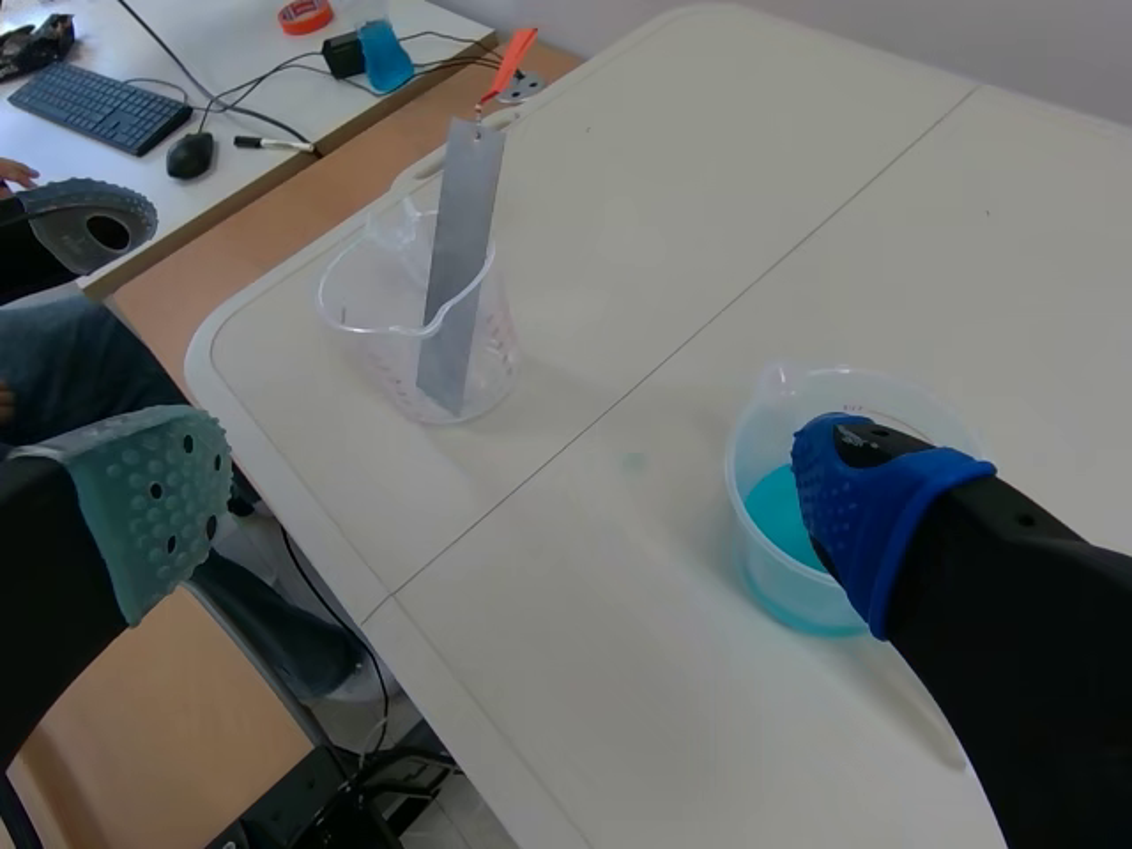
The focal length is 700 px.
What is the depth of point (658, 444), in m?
0.372
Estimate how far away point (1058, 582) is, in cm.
6.8
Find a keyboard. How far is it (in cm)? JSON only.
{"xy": [98, 107], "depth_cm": 111.3}
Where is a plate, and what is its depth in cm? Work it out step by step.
Location: (457, 266)
Edges: (436, 402), (478, 120)
Size in pixels = sqrt((478 - 436)^2 + (402 - 120)^2) = 285 px
Real size ≈ 14.2 cm
Depth = focal length * real size / size in pixels = 700 * 14.2 / 285 = 34.9 cm
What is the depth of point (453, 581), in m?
0.347
